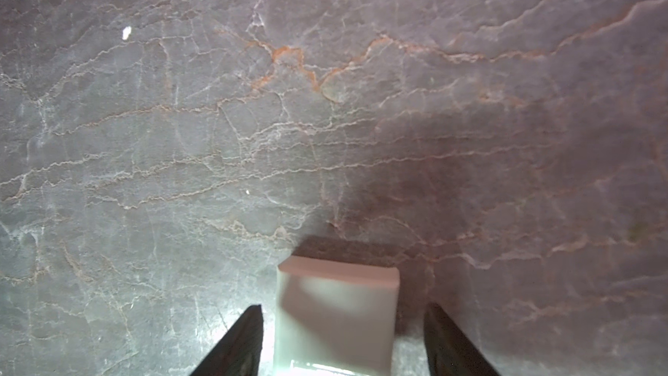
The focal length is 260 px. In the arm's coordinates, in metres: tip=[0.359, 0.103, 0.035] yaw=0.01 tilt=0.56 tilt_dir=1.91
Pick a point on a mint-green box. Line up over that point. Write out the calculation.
Mint-green box: at (334, 349)
Going straight down, the gripper lands at: (344, 312)
Error right in the picture ~ -0.004 m
Error up in the picture ~ -0.014 m
Picture right, in the arm's axes = (cos(yaw), sin(yaw)) = (cos(0.01), sin(0.01)) = (1.000, 0.010)
Picture up, in the arm's axes = (-sin(yaw), cos(yaw)) = (-0.010, 1.000)
Move = error right * picture right + error up * picture up = -0.004 * (1.000, 0.010) + (-0.014) * (-0.010, 1.000) = (-0.004, -0.014) m
New position = tip + move = (0.359, 0.103) + (-0.004, -0.014) = (0.355, 0.089) m
Length of the move = sqrt((-0.004)**2 + (-0.014)**2) = 0.015 m
Already lined up (within 0.02 m)? 0.015 < 0.02, so yes
